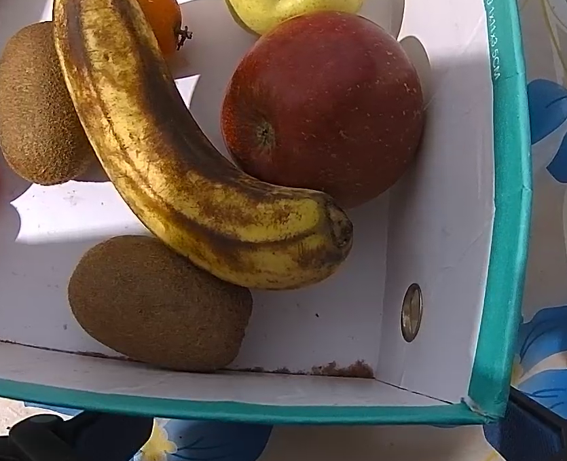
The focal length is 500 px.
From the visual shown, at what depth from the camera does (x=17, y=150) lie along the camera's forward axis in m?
0.174

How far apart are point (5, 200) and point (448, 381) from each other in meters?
0.193

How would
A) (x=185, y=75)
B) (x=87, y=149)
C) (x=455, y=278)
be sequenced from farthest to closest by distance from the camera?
(x=185, y=75)
(x=87, y=149)
(x=455, y=278)

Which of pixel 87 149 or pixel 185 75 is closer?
pixel 87 149

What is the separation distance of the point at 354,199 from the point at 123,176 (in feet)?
0.254

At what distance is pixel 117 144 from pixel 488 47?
11.7cm

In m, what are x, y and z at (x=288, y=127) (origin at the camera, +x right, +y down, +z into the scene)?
(0.001, -0.032, 0.155)

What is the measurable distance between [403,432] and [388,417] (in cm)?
11.4

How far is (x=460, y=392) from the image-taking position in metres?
0.104

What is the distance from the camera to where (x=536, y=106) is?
22.3 centimetres

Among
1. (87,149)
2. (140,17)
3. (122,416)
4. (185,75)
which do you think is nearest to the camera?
(122,416)

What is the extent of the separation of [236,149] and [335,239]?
2.00 inches

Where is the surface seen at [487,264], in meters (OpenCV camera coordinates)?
(0.046, 0.007, 0.108)

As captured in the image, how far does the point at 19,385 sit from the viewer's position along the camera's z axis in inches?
3.37

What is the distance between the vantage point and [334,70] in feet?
0.497

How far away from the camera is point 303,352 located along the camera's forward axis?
195mm

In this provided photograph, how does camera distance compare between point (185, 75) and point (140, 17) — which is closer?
point (140, 17)

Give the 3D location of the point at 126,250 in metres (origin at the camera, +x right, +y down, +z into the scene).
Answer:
(-0.055, 0.007, 0.172)

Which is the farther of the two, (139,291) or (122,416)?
(139,291)

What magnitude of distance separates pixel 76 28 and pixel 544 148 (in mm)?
205

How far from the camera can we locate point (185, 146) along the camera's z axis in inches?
6.40

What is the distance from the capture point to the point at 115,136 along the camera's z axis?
15.9cm

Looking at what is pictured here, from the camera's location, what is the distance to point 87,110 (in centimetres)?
16.1
